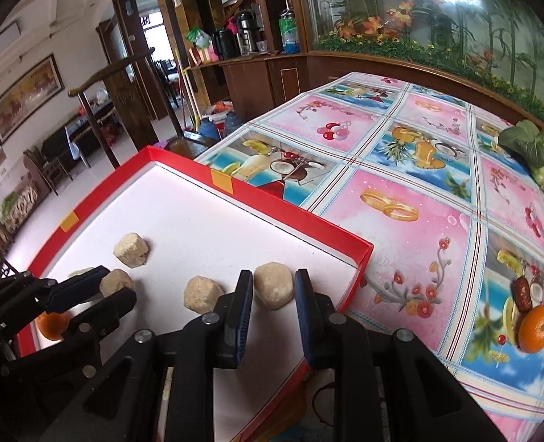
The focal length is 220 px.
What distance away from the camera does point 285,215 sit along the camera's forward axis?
5.69 inches

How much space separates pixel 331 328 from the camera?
7.3cm

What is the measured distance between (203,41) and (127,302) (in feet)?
5.924

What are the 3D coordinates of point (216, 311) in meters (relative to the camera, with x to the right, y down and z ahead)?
(-0.023, 0.037, 0.084)

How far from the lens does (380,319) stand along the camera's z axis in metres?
0.110

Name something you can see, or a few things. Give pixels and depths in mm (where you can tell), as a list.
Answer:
- orange (536,328)
- patterned tablecloth (401,200): 165 mm
- green leafy vegetable (532,149)

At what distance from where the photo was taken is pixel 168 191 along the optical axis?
0.655 feet

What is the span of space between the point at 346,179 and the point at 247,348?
158 millimetres

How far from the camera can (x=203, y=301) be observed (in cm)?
11.5

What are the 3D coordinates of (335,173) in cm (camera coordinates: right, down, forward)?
(5.9, -4.4, 19.9)

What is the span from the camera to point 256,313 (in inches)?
4.69

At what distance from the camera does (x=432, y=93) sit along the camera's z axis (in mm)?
304

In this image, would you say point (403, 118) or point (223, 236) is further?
point (403, 118)

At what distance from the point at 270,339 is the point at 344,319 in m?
0.050

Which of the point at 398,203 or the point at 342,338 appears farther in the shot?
the point at 398,203

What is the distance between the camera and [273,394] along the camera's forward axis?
89 mm

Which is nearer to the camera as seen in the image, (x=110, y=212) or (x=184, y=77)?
(x=110, y=212)

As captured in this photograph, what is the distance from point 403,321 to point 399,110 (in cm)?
32.2
